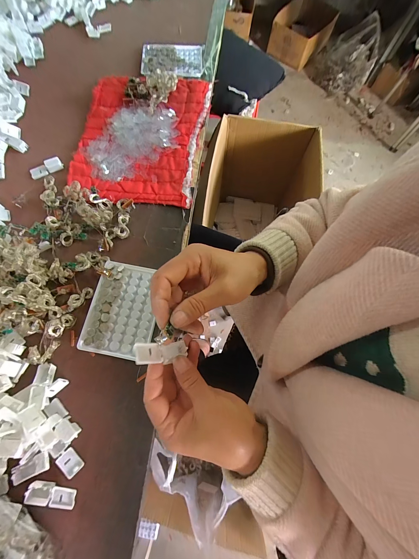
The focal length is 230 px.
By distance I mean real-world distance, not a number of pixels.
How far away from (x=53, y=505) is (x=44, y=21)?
0.929 m

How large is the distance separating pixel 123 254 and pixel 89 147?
0.745 ft

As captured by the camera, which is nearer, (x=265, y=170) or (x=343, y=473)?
(x=343, y=473)

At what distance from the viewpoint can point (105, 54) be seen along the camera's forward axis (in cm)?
54.7

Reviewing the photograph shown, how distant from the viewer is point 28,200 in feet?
1.309

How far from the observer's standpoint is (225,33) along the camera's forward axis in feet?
2.592

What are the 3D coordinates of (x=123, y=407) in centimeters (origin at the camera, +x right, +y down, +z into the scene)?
(-11.4, 17.0, 31.0)

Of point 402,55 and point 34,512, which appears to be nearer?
point 34,512

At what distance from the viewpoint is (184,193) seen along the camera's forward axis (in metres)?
0.408

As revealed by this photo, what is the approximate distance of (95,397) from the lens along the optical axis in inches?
12.29

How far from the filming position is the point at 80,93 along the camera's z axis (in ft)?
1.592

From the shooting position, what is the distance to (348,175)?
52.86 inches

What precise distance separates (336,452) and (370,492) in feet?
0.096

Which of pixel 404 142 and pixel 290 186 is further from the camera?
pixel 404 142

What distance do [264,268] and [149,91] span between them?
455mm

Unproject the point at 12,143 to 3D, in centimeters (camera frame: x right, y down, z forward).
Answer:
(-36.2, -25.1, 43.1)

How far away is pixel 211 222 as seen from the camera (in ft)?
3.548

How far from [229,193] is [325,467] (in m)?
1.070

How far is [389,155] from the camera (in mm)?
1372

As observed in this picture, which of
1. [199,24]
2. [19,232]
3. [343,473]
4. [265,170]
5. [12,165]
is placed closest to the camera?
[343,473]

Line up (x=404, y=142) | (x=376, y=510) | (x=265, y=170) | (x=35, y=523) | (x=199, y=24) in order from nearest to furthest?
1. (x=376, y=510)
2. (x=35, y=523)
3. (x=199, y=24)
4. (x=265, y=170)
5. (x=404, y=142)

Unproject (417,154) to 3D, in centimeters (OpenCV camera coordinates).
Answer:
(16.3, -9.8, 18.4)

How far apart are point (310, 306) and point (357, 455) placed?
0.120 meters
